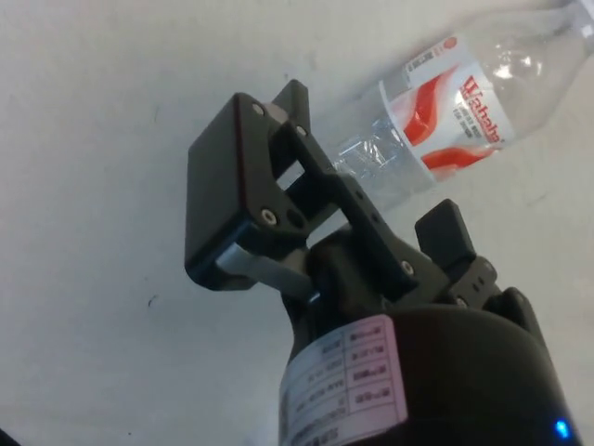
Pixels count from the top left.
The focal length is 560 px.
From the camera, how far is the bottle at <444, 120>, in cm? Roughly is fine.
28
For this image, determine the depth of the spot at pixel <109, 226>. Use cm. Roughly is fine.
40
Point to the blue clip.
not in this picture
